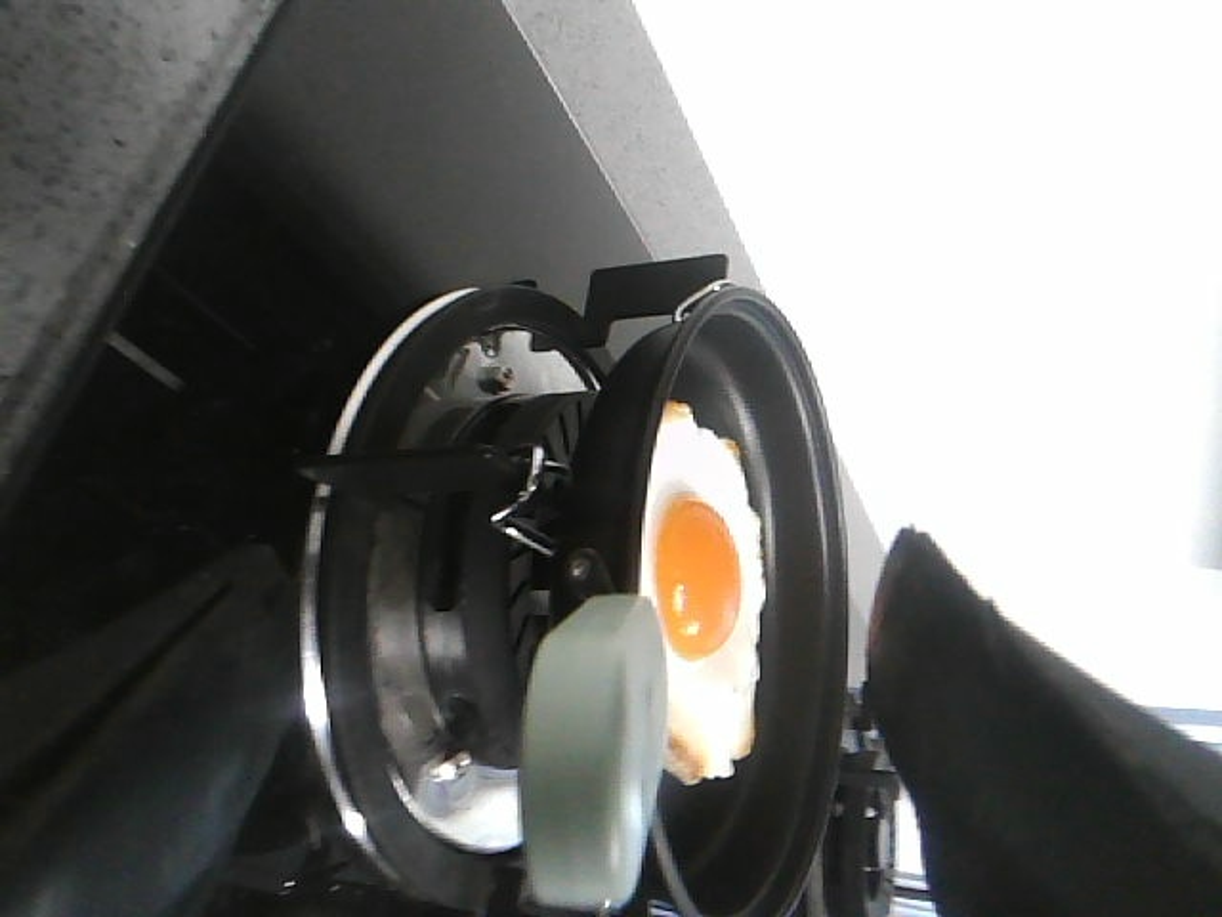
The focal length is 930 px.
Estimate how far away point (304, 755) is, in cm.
21.4
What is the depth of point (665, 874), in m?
0.19
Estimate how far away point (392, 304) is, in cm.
25.9
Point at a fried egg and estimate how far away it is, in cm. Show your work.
Pixel: (701, 564)
Opposite edges: (701, 428), (701, 778)
Span in the image = 778 - 428 = 350 px
Actual span: about 9.1 cm
Distance from the camera = focal length * actual span / span in the image = 930 * 9.1 / 350 = 24.2 cm
